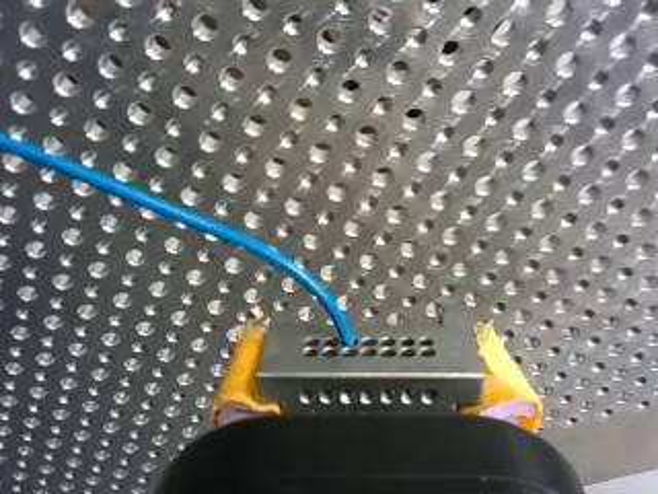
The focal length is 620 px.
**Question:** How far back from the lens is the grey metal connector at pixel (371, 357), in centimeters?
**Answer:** About 11.4 cm from the camera.

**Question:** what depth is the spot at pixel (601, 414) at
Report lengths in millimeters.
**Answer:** 347 mm.

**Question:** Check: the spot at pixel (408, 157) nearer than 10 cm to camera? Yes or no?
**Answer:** no

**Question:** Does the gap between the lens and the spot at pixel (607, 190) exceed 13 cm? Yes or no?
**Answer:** yes

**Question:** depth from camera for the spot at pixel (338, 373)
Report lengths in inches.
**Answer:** It's roughly 4.3 in from the lens.

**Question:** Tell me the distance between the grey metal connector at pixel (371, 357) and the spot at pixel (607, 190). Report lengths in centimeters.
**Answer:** 19.1 cm

